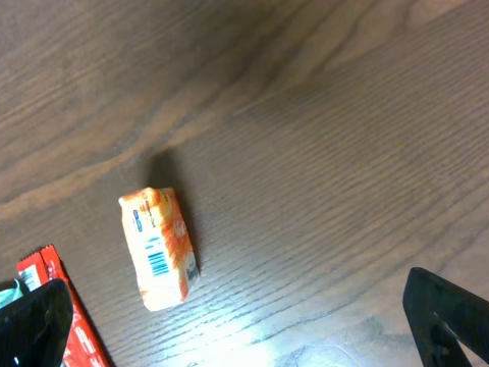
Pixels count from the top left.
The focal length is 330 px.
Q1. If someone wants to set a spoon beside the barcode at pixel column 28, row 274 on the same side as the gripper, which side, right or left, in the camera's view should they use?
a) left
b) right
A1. b

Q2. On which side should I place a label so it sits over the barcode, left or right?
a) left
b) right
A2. a

